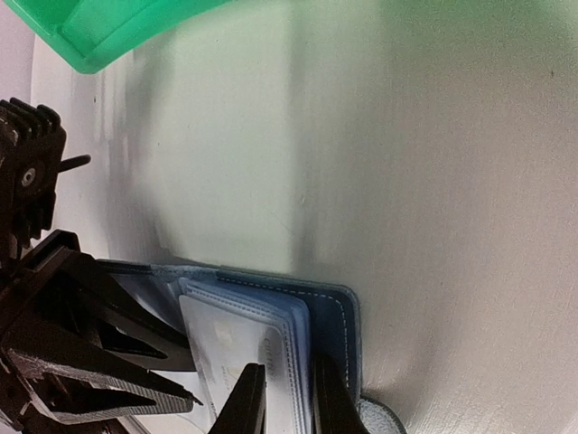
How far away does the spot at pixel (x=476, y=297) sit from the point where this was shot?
Approximately 65 millimeters.

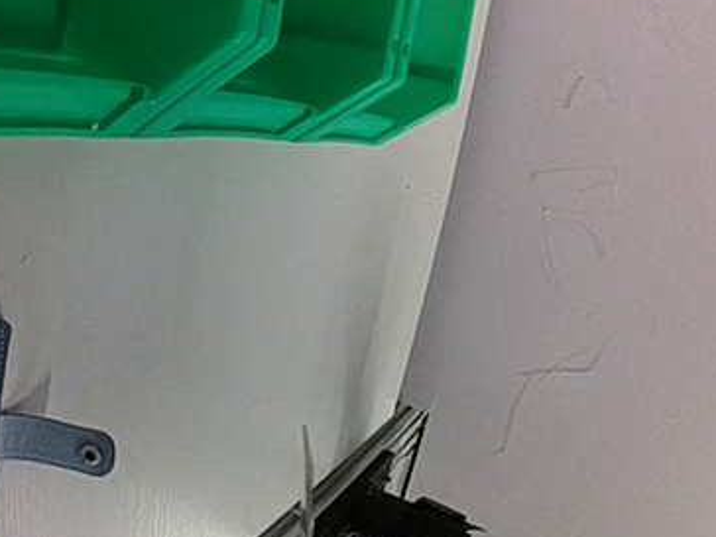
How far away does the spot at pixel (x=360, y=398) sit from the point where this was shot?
Approximately 684 millimeters.

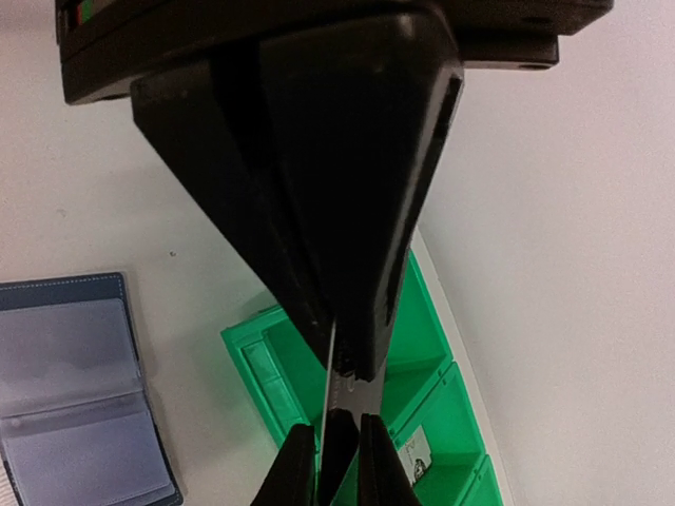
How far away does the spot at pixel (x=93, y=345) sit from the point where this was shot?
Approximately 182 millimeters.

